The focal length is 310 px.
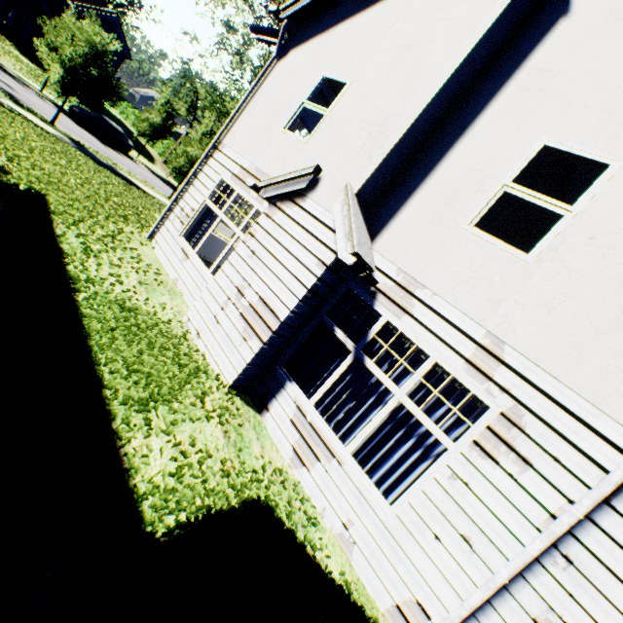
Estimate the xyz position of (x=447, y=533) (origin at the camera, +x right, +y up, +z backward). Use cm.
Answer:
(162, -265, -372)

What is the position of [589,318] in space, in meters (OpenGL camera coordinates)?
(3.18, -0.08, -3.57)

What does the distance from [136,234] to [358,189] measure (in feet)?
22.3

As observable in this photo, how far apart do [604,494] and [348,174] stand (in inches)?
200

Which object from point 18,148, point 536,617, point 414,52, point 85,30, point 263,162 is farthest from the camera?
point 85,30

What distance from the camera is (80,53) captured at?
1720 centimetres

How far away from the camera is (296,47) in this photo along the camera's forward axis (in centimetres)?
786

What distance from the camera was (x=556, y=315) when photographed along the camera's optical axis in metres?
3.73

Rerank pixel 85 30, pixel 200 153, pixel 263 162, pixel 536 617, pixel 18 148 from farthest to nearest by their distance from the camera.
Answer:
pixel 200 153, pixel 85 30, pixel 18 148, pixel 263 162, pixel 536 617

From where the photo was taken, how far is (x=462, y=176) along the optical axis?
4.77m

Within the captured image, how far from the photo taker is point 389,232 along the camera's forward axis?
5156 millimetres

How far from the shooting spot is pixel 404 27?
20.3 feet

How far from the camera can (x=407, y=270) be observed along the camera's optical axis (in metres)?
4.83

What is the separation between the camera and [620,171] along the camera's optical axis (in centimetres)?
378

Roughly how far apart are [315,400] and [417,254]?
2.82 meters

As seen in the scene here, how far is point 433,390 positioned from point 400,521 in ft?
5.61

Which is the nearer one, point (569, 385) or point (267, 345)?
point (569, 385)

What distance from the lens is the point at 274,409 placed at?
540cm

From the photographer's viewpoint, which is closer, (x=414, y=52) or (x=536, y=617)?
(x=536, y=617)

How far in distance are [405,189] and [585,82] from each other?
2.60 m

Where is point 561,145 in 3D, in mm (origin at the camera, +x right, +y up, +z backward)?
(3347, 2225, -4176)

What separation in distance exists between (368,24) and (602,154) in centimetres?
562

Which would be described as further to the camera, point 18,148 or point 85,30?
point 85,30
